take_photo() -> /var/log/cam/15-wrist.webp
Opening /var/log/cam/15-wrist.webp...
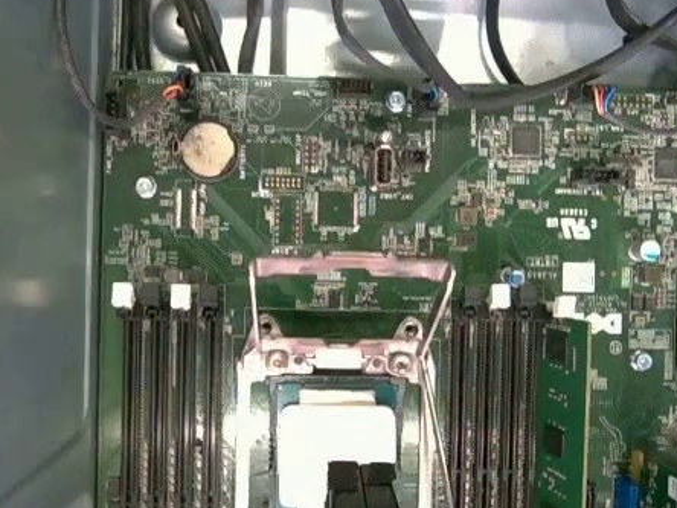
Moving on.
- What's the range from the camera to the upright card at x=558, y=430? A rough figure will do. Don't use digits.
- Twenty-two centimetres
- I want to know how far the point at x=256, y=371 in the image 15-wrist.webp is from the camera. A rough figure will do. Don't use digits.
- Twenty-three centimetres
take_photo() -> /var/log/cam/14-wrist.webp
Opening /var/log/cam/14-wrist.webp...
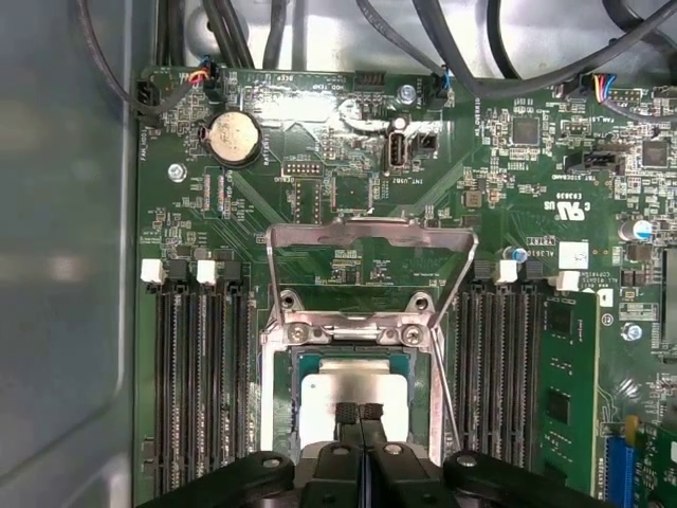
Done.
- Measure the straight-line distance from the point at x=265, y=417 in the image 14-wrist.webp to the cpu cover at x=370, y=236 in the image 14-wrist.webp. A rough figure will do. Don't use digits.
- Nine centimetres
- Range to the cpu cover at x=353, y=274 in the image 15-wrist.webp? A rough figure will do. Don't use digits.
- Twenty-three centimetres
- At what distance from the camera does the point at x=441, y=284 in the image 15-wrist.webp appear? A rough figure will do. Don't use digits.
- Twenty-three centimetres
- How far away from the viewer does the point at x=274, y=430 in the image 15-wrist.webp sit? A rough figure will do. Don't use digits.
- Twenty-three centimetres
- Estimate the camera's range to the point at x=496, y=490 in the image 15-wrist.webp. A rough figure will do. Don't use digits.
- Twenty-three centimetres
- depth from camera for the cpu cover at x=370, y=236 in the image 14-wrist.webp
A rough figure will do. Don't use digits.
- Eighteen centimetres
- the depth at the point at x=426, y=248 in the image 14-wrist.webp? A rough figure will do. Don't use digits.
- Eighteen centimetres
